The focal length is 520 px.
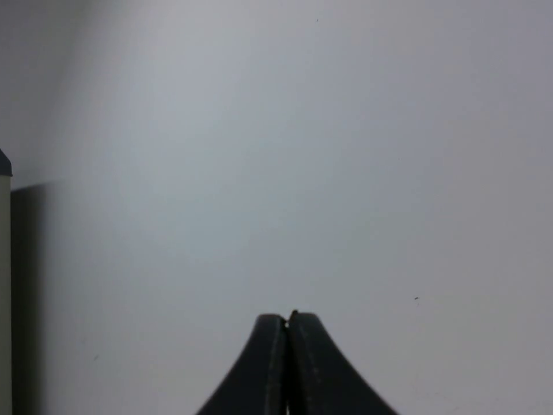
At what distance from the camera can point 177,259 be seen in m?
0.89

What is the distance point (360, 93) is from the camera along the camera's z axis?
695mm

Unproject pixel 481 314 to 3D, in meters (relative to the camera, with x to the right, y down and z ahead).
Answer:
(0.241, 0.127, 0.618)

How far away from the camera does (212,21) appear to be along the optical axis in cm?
83.8

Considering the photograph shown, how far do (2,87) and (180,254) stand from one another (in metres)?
0.64

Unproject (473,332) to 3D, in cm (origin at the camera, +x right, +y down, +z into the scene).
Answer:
(23.4, 14.8, 62.3)

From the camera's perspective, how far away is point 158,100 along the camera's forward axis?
0.91 m

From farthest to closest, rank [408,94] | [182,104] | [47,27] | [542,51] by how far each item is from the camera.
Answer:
[47,27], [182,104], [408,94], [542,51]

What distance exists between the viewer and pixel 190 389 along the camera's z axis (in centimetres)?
87.7

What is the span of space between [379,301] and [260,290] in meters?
0.19

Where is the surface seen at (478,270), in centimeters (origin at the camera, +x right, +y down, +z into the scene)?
(23.8, 7.4, 61.9)

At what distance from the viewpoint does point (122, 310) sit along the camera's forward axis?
0.97m

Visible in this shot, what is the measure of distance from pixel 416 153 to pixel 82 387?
796 millimetres

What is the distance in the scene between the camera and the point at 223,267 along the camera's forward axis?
32.83 inches

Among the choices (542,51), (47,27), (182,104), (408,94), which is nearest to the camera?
(542,51)

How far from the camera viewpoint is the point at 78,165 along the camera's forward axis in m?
1.03

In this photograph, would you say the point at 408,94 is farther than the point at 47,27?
No

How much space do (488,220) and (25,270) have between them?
95.5 cm

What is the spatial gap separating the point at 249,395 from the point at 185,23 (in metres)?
0.87

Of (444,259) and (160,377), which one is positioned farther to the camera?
(160,377)

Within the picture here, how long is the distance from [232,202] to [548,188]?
44.1 cm

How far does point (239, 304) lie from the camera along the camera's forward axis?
81.7cm

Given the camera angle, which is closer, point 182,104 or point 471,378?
point 471,378
